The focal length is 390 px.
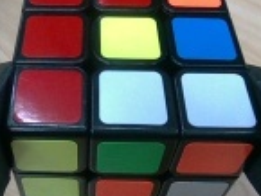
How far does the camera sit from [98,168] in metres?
0.08

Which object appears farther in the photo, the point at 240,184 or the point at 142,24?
the point at 240,184

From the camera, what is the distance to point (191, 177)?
3.44 inches

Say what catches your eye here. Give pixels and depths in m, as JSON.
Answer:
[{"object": "scrambled puzzle cube", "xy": [128, 94], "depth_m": 0.077}]

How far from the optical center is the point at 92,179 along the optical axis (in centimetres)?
8.7

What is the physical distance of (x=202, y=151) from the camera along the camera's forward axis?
79 millimetres

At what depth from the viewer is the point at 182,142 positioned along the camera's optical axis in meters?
0.07

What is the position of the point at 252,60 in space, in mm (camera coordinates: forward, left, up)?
(223, -66, 21)

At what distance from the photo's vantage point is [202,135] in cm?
7.5

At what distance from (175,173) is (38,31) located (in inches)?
1.69

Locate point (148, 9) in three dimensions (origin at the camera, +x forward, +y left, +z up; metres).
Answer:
(0.092, -0.004, 0.021)

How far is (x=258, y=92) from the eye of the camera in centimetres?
8.1

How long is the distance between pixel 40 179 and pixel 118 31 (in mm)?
37

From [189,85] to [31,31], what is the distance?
1.42 inches

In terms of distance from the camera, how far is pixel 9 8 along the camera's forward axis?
24.7cm

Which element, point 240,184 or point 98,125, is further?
point 240,184

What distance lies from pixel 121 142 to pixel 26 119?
0.060 ft
